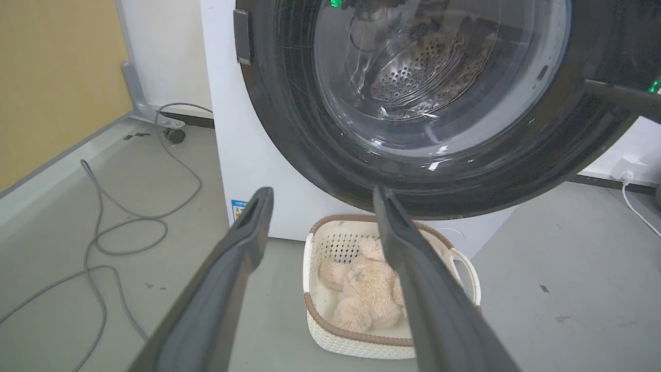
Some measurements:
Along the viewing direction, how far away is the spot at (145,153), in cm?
87.5

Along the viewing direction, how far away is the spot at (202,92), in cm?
96.2

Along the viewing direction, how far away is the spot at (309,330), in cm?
50.3

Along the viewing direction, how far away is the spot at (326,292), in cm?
56.2

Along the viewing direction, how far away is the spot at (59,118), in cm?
66.7

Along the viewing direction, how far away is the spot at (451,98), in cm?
42.9

